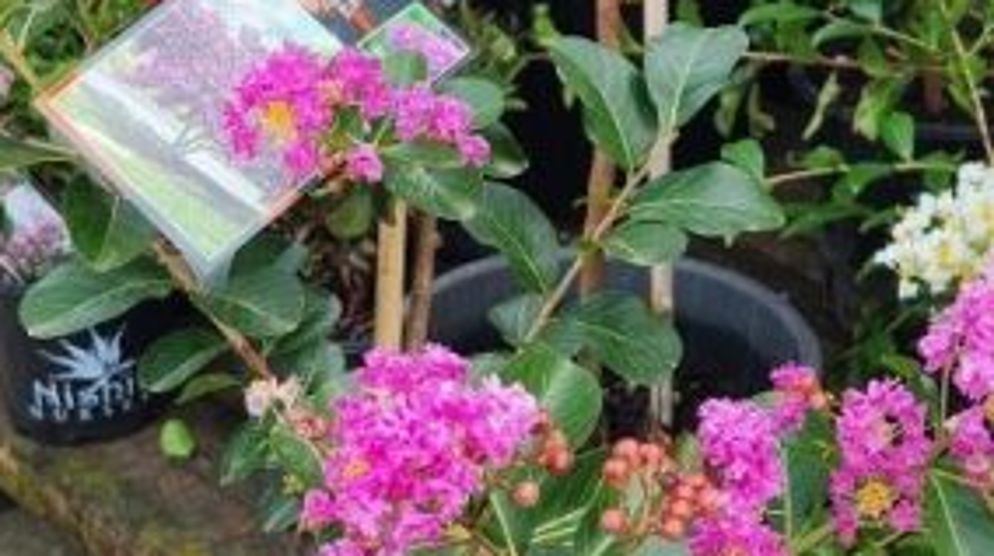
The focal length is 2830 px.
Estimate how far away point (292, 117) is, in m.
0.932
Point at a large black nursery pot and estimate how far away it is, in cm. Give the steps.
Position in the image: (705, 319)
Edges: (432, 298), (817, 337)
Span in the image = √((817 − 432)² + (337 − 298)²) = 387 px
Actual span ≈ 22.2 cm
Distance = focal length × actual span / span in the image = 2830 × 22.2 / 387 = 162.3 cm
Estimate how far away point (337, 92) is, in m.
0.936
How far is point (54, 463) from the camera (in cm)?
188.7
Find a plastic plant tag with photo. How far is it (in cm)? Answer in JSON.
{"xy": [204, 68], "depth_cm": 96.5}
